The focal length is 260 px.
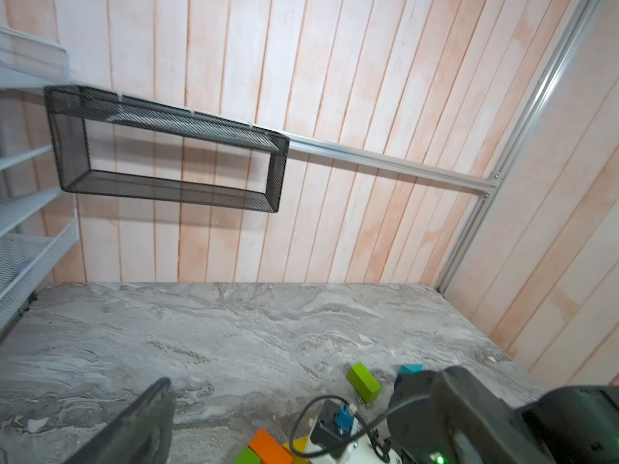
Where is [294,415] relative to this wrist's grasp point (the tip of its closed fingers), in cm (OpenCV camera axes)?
(-2.3, 23.1, 32.8)

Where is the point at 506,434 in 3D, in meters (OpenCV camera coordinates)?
(0.049, 0.047, 0.065)

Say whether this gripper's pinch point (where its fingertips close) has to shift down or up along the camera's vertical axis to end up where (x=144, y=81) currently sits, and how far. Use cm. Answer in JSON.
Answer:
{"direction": "up", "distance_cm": 31.5}

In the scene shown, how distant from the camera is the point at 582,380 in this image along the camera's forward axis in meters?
0.64

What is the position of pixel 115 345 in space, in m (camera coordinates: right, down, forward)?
(-0.344, 0.188, 0.448)

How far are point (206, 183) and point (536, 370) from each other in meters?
0.98

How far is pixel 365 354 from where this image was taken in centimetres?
57.1

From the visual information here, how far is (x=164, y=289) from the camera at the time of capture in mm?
595

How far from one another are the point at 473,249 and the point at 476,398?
0.97 meters

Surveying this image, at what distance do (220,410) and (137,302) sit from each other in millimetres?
295

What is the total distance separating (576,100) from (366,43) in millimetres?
588

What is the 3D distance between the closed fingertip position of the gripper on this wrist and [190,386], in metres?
0.42

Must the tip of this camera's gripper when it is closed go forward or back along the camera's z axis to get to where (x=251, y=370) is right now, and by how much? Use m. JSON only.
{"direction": "forward", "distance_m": 0.377}

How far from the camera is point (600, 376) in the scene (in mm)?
615

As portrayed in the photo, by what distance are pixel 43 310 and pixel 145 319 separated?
0.18m

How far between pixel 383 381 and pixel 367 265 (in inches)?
14.15

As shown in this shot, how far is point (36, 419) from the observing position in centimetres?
33.0

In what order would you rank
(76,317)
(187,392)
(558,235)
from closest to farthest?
(187,392) < (76,317) < (558,235)

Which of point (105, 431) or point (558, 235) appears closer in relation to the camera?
point (105, 431)

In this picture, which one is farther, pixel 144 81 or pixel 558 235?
pixel 558 235

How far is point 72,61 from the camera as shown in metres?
0.43

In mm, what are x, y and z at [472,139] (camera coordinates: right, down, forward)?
(475, -252, 779)

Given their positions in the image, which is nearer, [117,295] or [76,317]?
[76,317]

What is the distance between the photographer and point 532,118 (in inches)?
30.38

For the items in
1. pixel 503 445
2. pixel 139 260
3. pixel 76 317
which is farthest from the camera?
pixel 139 260

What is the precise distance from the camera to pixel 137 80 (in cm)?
47.7

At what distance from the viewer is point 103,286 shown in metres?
0.56
